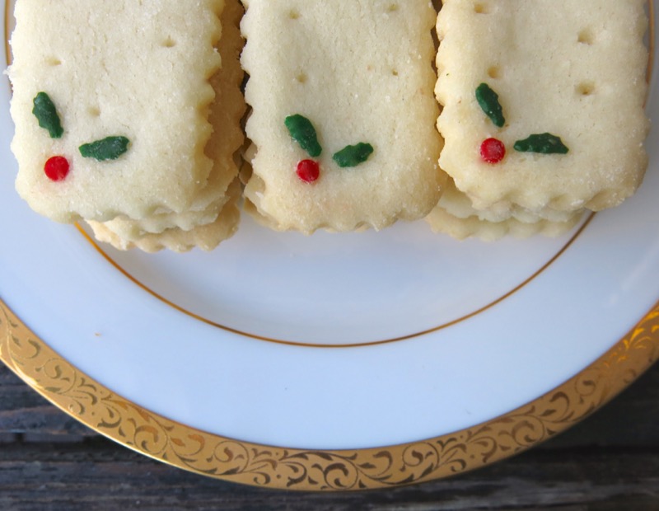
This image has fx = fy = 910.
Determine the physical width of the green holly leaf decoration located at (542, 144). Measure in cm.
About 0.4 centimetres

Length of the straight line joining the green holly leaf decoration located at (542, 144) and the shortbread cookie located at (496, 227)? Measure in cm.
About 3.9 centimetres

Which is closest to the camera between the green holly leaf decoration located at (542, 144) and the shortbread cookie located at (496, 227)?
The green holly leaf decoration

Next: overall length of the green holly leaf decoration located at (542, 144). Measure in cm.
About 1.1 centimetres

